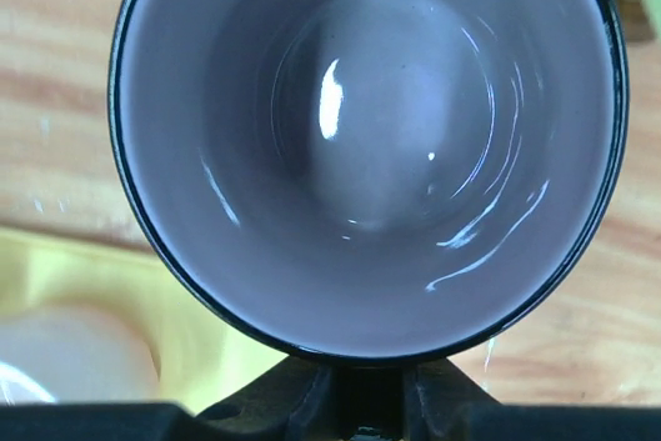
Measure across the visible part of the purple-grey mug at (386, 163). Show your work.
True size ≈ 8.5 cm
Edge pixels: (118, 163), (620, 163)
Size in the image = 620 - 118 = 502 px
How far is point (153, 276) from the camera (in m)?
0.252
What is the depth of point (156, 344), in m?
0.258
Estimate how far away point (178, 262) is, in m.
0.085
